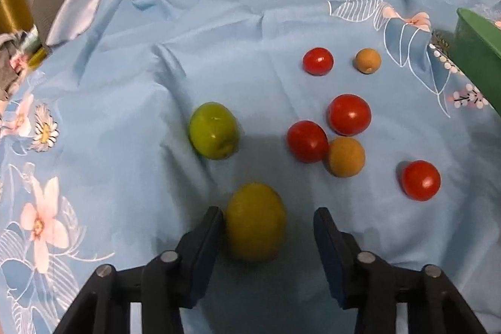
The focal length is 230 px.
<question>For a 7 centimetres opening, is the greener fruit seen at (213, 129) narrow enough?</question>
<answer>yes</answer>
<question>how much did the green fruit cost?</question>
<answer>Can't tell from a photo.</answer>
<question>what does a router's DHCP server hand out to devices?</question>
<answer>IP addresses</answer>
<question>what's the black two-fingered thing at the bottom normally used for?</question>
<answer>It's a gripper, used for grasping and picking up objects.</answer>
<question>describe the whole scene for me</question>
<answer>A black two-fingered gripper is reaching toward a yellowish round fruit on a light blue cloth with a floral pattern. Several small red and yellow-brown round fruits and a green one are scattered beyond it. Part of a green object shows at the upper right edge.</answer>
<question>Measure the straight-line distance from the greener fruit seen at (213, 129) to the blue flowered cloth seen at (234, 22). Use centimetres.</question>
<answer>Looks like 13.6 centimetres.</answer>
